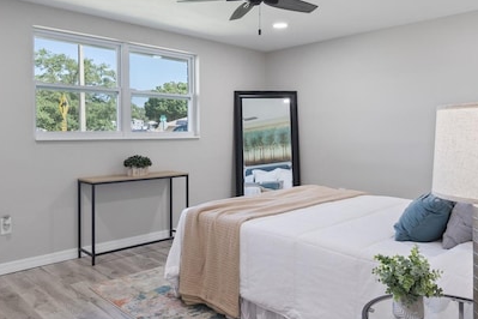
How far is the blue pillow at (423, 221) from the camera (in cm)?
213.1
